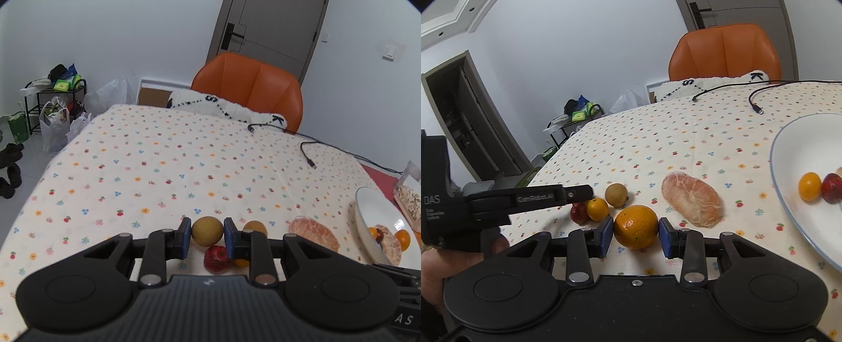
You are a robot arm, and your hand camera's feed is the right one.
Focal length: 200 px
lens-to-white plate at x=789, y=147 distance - 14.9 centimetres
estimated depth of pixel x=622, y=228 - 12.9 centimetres
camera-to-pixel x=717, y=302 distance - 4.3 centimetres
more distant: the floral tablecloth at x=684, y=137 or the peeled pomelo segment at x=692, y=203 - the floral tablecloth
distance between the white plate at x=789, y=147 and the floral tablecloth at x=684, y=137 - 16.2 centimetres
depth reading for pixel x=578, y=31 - 136.8 centimetres
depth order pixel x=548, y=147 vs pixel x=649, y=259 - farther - pixel x=548, y=147
